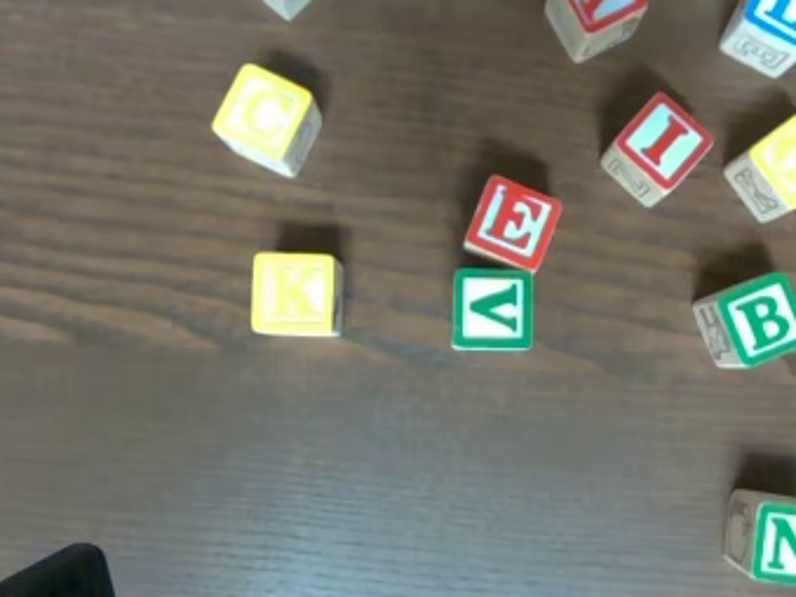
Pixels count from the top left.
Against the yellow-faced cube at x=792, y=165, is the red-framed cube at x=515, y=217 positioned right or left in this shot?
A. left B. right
A.
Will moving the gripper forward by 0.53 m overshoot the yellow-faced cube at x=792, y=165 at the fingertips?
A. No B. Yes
B.
